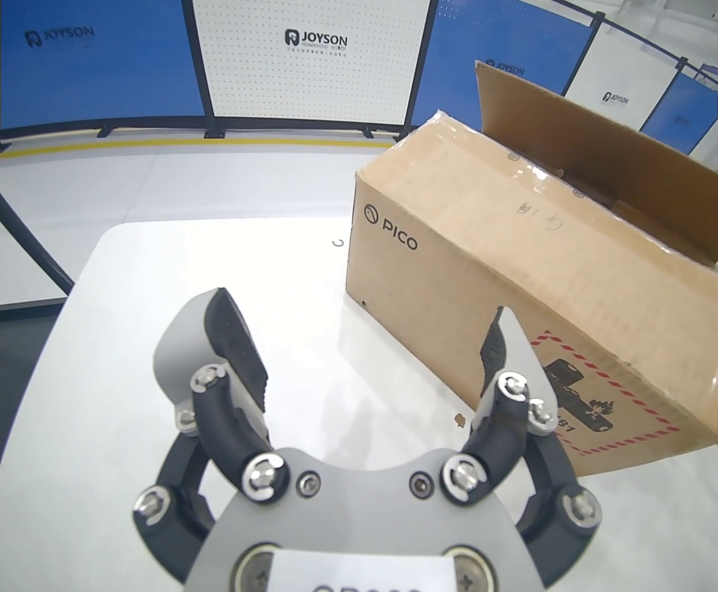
The box at (505, 269) lies at roughly 18 cm from the camera.
The scene depth at the point at (331, 134) is 216 cm.
Between the point at (243, 163) and the point at (608, 98), the one lying at greater depth is the point at (608, 98).
By my estimate, the point at (541, 291) is 18 cm from the camera.
The z-distance from the camera to the point at (311, 44) is 166 cm.
When the point at (196, 327) and the point at (329, 110) are compared by distance to the camera, the closer is the point at (196, 327).
